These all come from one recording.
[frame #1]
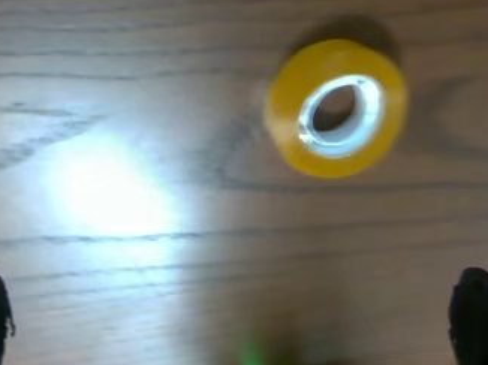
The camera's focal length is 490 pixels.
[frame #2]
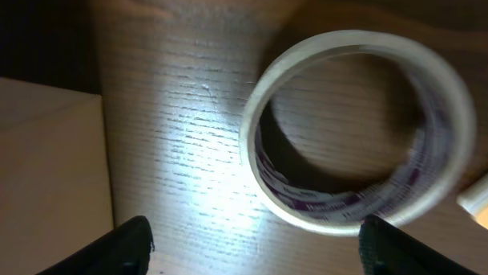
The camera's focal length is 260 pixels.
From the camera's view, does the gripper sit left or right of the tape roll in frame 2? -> left
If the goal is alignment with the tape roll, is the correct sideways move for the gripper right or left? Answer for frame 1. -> right
